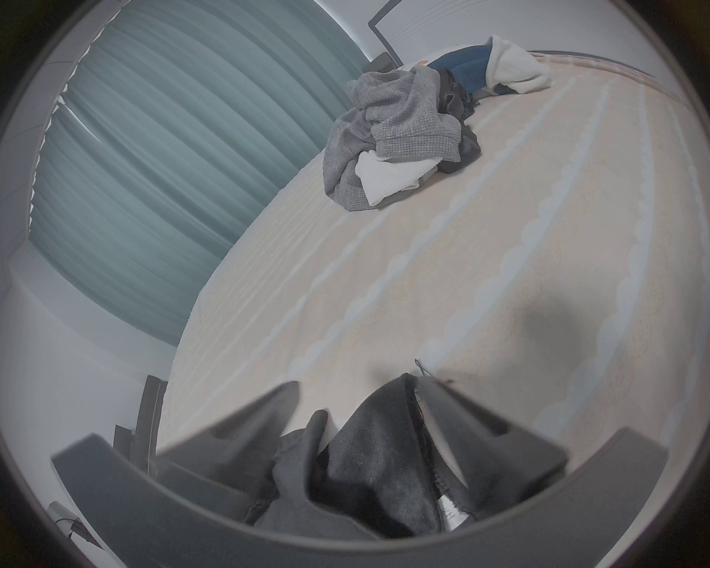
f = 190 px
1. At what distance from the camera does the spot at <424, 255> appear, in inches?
6.1
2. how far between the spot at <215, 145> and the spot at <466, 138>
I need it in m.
1.463
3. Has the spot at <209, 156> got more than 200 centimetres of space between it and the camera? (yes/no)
No
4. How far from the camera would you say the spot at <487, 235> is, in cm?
12.8
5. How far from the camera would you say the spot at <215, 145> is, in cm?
90.1
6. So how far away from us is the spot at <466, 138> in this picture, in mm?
162
